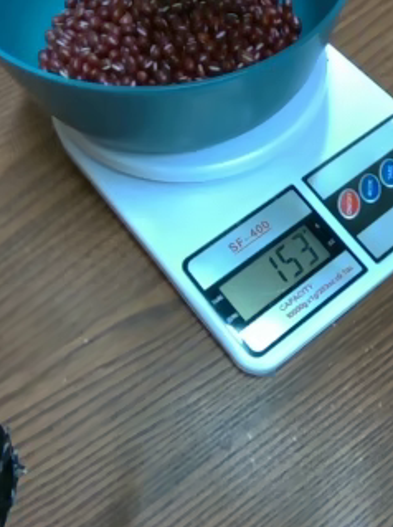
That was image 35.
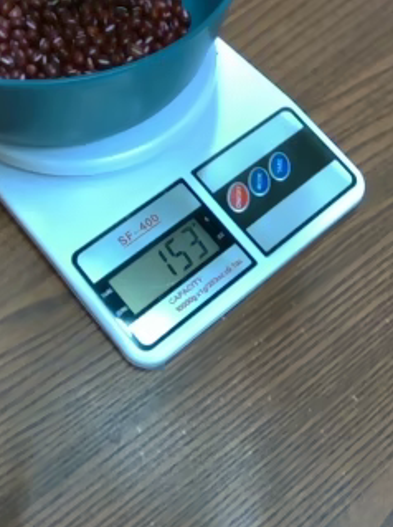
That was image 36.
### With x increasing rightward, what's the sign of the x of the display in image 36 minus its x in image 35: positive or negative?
negative

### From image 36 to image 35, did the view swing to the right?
no

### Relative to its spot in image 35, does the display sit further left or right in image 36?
left

